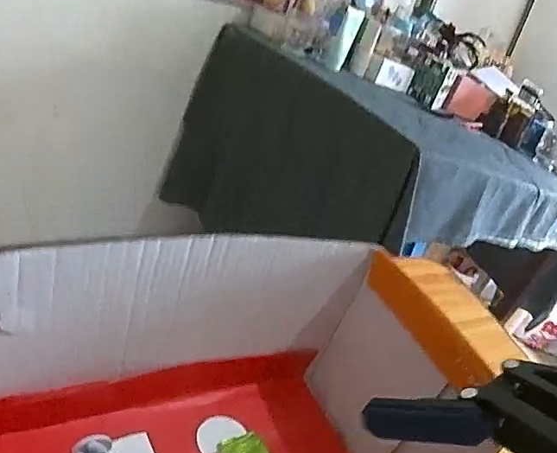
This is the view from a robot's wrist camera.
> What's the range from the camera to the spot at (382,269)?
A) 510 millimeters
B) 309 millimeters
B
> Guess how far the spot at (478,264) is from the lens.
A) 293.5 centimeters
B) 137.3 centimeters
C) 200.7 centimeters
C
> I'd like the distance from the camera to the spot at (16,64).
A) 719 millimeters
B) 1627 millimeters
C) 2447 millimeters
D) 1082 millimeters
D
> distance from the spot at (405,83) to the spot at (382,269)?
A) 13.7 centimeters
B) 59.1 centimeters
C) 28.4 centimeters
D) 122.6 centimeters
D
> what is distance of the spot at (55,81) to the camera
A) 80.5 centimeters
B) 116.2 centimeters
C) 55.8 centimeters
B
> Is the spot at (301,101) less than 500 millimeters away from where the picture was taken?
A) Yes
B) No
B
